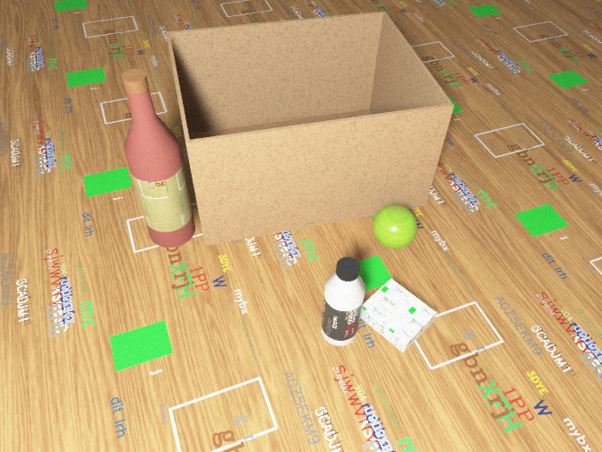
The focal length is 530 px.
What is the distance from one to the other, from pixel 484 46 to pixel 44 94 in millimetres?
1048

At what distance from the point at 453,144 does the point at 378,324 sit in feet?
1.57

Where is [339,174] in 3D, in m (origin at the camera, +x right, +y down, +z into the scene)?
(0.062, -0.082, 0.839)

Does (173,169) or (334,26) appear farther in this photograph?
(334,26)

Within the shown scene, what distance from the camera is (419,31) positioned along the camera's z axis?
1.37 meters

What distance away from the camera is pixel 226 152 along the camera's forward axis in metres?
0.75

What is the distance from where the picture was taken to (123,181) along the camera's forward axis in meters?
0.98

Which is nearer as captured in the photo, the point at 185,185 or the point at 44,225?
the point at 185,185

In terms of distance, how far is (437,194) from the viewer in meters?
0.98

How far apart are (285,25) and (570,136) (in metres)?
0.64

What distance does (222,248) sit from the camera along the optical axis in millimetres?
881

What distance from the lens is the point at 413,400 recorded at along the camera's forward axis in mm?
713

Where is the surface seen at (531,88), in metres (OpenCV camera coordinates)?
(0.539, -0.321, 1.213)

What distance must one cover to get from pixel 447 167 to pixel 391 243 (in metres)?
0.27

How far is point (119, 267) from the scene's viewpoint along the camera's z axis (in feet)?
2.79

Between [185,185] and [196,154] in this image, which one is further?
[185,185]

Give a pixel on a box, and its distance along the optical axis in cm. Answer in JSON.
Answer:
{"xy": [397, 315], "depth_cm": 77.0}

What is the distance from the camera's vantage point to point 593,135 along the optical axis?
43.36 inches

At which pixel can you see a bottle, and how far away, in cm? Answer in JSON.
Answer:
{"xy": [156, 168], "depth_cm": 75.0}
